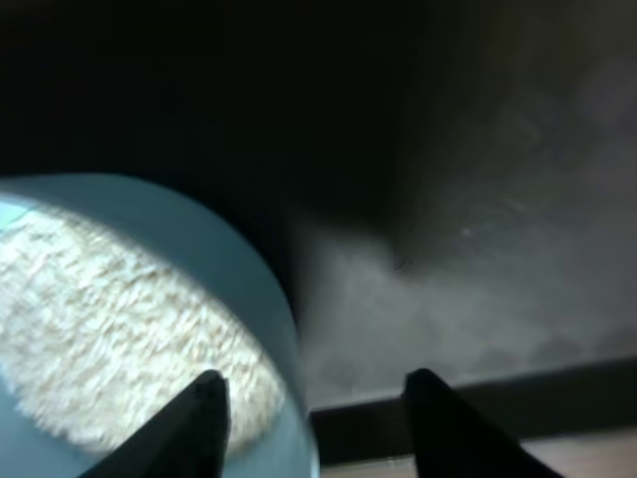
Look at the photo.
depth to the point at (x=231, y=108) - 10.2 centimetres.
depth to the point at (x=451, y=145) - 10.2 centimetres.
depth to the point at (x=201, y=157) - 10.8 centimetres.
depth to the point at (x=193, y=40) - 9.7 centimetres.
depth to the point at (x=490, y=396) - 13.1 centimetres.
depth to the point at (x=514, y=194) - 10.5 centimetres.
